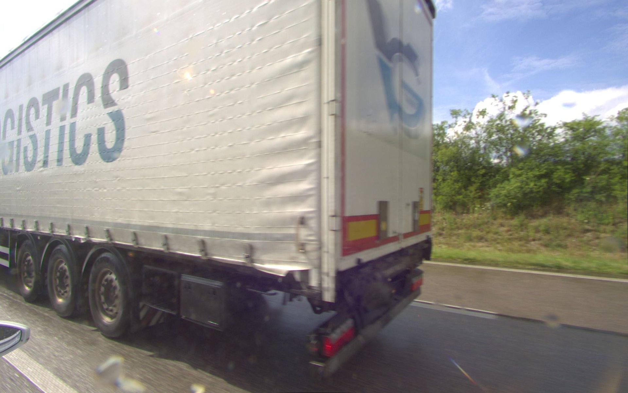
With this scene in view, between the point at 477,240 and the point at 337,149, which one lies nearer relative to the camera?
the point at 337,149

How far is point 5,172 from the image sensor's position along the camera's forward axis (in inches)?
215

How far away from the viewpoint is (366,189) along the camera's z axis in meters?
1.76

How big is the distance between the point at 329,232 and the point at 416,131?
1.38 meters

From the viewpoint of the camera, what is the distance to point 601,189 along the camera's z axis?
42.3ft

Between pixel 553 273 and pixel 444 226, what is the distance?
5.31 metres

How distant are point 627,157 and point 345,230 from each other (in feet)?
54.5

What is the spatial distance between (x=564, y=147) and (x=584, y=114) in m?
2.04

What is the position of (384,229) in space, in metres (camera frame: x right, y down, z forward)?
(0.50, 0.19, 2.29)

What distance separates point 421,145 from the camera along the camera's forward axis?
293cm

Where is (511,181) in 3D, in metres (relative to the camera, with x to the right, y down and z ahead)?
(9.02, -0.92, 14.69)

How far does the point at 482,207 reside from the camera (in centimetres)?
1491

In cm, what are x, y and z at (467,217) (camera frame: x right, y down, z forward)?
(695, 66, 1454)

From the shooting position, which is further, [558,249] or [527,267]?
[558,249]

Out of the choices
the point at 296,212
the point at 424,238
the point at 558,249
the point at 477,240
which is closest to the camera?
the point at 296,212

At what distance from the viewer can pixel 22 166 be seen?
4994mm

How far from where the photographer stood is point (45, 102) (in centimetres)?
448

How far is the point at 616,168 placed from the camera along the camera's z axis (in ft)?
43.0

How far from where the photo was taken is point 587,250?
9.86 metres

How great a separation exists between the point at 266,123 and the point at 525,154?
16.2 metres

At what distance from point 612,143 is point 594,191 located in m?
2.22

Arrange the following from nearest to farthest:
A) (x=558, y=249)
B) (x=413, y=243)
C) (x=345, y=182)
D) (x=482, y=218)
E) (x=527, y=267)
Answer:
1. (x=345, y=182)
2. (x=413, y=243)
3. (x=527, y=267)
4. (x=558, y=249)
5. (x=482, y=218)
